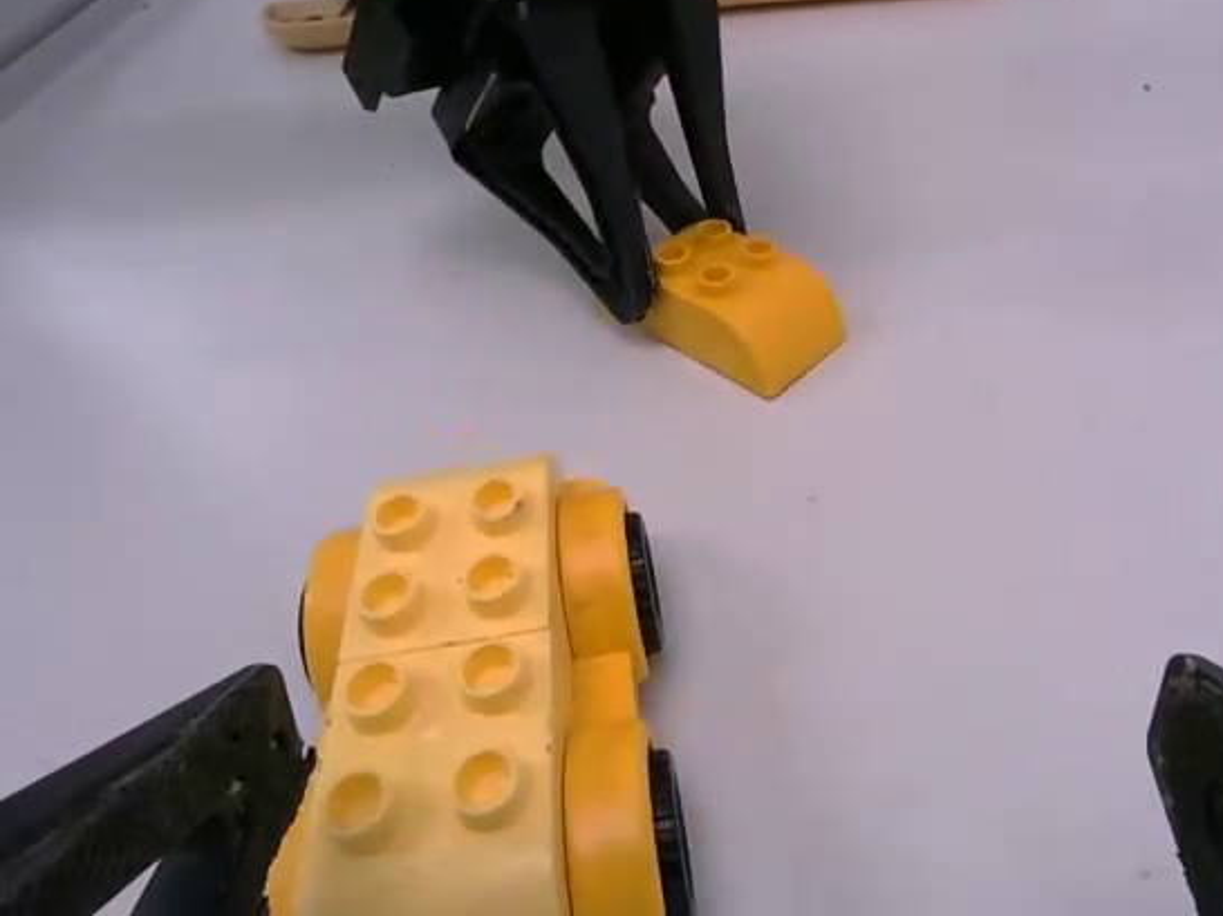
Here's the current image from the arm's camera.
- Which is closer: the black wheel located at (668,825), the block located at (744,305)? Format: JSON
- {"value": "black wheel"}
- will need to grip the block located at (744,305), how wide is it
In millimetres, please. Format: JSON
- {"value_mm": 36}
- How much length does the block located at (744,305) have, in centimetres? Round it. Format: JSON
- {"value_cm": 5}
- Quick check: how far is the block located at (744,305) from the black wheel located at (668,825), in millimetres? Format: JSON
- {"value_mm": 131}
